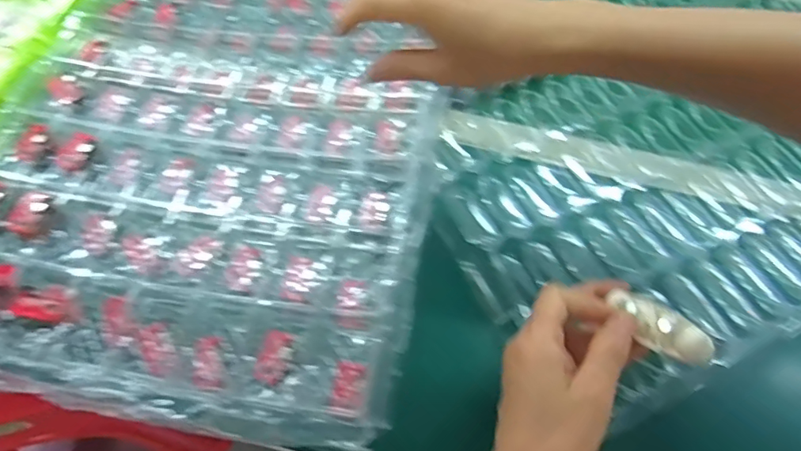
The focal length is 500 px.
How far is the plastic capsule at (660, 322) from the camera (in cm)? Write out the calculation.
Edges: (604, 297), (713, 357)
True size ≈ 7.3 cm
Size in the image = √((713 - 604)² + (357 - 297)²) = 124 px
Distance = focal length × true size / size in the image = 500 × 7.3 / 124 = 29.4 cm
